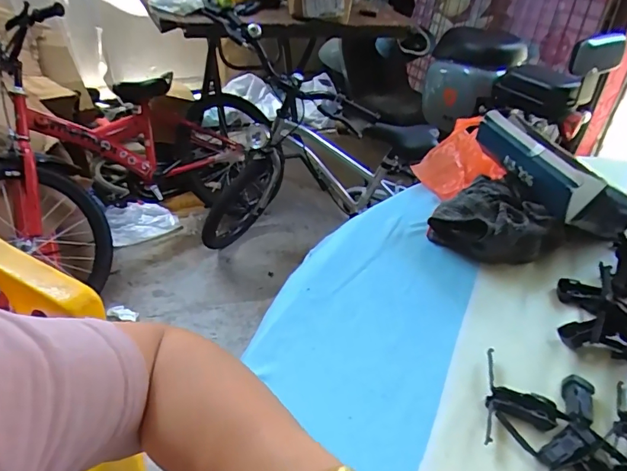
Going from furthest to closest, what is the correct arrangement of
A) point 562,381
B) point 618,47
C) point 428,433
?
point 618,47 > point 562,381 > point 428,433

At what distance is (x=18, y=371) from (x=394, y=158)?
137.4cm

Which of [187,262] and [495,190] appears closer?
[495,190]

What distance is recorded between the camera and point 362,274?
462mm

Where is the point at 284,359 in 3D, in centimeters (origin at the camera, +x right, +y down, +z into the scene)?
(-2.3, 10.0, 37.4)

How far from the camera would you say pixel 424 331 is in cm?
41.3

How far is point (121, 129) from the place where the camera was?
168.9 cm

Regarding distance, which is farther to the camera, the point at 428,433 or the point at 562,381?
the point at 562,381

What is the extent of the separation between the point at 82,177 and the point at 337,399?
1481 millimetres

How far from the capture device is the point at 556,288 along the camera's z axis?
461 millimetres

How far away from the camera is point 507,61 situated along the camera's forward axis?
1845mm

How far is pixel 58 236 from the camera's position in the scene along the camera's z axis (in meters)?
1.474

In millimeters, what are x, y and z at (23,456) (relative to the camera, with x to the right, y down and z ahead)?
(-132, 101, 211)

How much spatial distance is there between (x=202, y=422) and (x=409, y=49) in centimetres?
258.6

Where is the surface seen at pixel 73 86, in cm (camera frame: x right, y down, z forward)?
(-112.6, -69.7, 217.7)

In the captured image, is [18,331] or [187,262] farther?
[187,262]

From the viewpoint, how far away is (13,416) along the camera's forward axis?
0.206 metres

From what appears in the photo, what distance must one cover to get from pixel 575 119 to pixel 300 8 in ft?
3.509

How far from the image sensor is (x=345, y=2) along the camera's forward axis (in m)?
1.570

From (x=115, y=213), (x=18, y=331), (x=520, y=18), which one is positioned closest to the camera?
(x=18, y=331)

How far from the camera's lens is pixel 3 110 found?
1433mm

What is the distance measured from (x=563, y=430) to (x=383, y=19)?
5.617 feet

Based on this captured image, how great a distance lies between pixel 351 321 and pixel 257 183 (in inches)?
51.37
